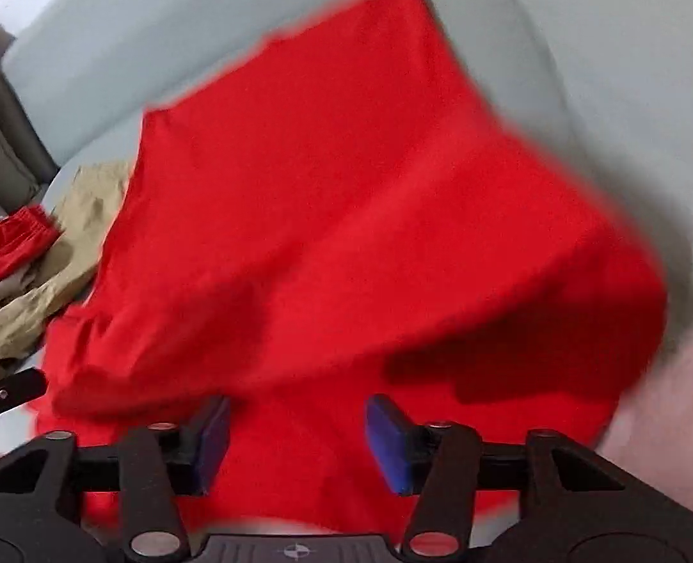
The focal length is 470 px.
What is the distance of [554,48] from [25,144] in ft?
3.083

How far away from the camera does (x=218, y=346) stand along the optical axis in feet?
0.924

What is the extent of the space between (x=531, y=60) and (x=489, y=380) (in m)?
0.289

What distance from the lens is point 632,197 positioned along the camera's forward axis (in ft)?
0.784

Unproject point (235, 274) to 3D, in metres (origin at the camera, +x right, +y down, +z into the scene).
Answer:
(-0.075, -0.005, 0.316)

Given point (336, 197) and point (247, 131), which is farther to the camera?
point (247, 131)

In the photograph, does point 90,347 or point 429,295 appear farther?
point 90,347

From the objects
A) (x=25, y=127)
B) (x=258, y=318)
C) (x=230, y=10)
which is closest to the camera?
(x=258, y=318)

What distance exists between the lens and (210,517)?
0.230 m

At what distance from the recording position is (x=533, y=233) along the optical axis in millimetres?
215

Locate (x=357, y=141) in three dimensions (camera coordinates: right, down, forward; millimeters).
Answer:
(10, -110, 362)

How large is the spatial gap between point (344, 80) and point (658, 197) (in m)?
0.296

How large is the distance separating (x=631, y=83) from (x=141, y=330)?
38.1 cm

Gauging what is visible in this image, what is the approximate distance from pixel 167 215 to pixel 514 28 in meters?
0.383

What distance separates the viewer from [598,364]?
7.34 inches

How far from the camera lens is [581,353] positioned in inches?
7.52

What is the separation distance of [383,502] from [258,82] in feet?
1.498

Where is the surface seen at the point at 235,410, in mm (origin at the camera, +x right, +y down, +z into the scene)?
(-60, 71, 249)

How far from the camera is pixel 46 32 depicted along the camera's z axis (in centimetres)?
63.9

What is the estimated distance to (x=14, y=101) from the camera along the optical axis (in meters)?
0.739

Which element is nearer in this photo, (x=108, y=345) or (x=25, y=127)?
(x=108, y=345)

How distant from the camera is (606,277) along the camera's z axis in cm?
19.9

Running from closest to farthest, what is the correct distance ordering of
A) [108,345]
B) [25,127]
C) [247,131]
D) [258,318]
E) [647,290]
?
[647,290] < [258,318] < [108,345] < [247,131] < [25,127]
